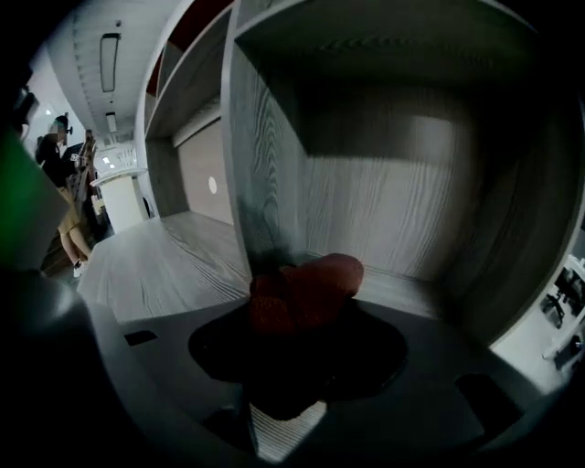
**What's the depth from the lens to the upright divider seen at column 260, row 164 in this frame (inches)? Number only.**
4.8

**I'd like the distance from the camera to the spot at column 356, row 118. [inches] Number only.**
5.5

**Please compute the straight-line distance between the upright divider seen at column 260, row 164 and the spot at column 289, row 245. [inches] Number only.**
4.6

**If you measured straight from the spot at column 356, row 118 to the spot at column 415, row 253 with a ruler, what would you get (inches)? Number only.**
8.0

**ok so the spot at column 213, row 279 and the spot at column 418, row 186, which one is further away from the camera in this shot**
spot at column 213, row 279

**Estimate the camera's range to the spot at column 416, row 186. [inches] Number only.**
5.3

